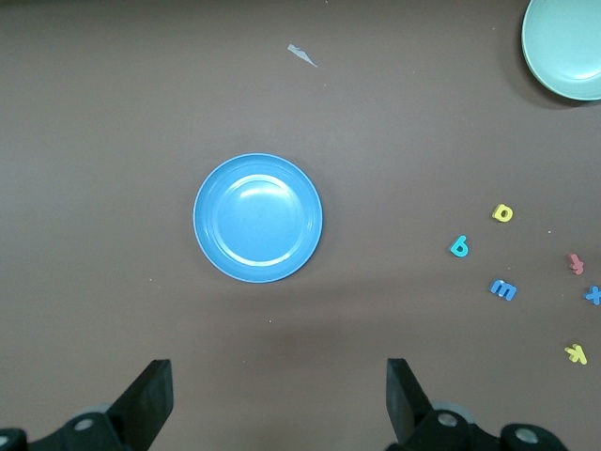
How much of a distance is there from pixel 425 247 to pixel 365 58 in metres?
0.308

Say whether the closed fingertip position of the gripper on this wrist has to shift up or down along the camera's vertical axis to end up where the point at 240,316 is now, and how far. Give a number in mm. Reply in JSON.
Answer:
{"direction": "down", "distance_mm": 78}

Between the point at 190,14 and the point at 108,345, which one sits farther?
the point at 108,345

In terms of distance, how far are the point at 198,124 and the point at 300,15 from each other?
23.0cm

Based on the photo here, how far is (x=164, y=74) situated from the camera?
56.7 cm

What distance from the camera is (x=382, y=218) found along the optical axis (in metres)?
0.574

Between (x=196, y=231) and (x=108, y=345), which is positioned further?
(x=108, y=345)

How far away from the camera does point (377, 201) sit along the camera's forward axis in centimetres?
57.2

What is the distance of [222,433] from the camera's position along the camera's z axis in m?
0.605

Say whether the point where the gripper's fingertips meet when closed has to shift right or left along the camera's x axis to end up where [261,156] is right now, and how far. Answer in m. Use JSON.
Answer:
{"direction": "left", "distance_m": 0.053}

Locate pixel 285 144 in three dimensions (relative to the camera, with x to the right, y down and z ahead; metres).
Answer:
(-0.027, -0.134, 0.570)

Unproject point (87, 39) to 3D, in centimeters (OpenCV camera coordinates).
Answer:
(-33.8, -29.8, 56.6)

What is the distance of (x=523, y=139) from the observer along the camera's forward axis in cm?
56.0

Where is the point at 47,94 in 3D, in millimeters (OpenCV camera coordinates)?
(-407, -215, 573)

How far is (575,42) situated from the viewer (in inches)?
21.12

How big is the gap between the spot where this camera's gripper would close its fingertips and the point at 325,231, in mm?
420

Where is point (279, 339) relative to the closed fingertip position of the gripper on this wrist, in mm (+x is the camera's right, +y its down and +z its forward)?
(-29, 116, 427)

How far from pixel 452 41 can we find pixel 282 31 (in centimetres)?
26.1

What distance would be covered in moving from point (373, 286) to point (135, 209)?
400mm

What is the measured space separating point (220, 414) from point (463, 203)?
0.525m

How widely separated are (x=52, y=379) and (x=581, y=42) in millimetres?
990

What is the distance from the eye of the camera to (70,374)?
0.605 m

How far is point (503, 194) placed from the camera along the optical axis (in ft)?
1.859

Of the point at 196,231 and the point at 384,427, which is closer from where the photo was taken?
the point at 196,231

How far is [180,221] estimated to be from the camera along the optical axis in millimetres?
582
